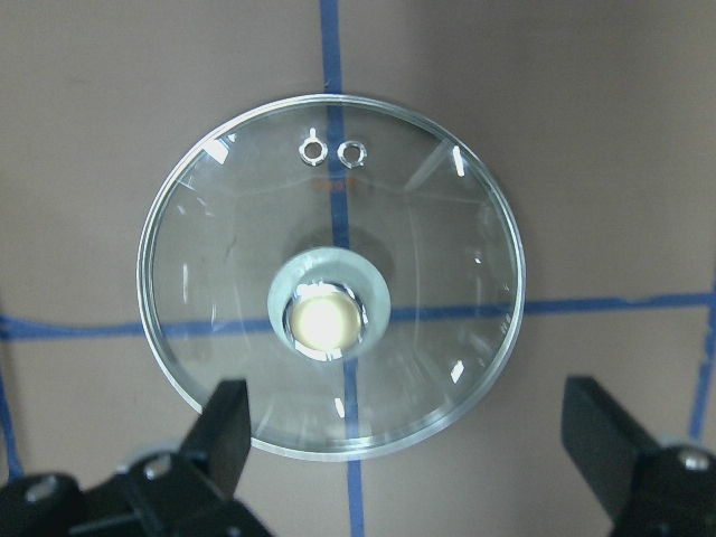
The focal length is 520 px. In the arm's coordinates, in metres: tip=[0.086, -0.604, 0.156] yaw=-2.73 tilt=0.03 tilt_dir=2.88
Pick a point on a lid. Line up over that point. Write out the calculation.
Lid: pixel (331, 260)
Spot straight below the gripper: (386, 275)
Error right in the picture ≈ -0.031 m
Error up in the picture ≈ 0.010 m
Picture right, in the arm's axes = (cos(yaw), sin(yaw)) = (cos(-2.73), sin(-2.73)) = (-0.916, -0.400)
Picture up, in the arm's axes = (-sin(yaw), cos(yaw)) = (0.400, -0.916)
Move = error right × picture right + error up × picture up = -0.031 × (-0.916, -0.400) + 0.010 × (0.400, -0.916) = (0.032, 0.003) m
Goal = tip + move = (0.086, -0.604) + (0.032, 0.003) = (0.118, -0.601) m
Distance to move = √(0.032² + 0.003²) = 0.032 m
Lined up before moving (within 0.02 m)? 0.032 ≥ 0.02, so no
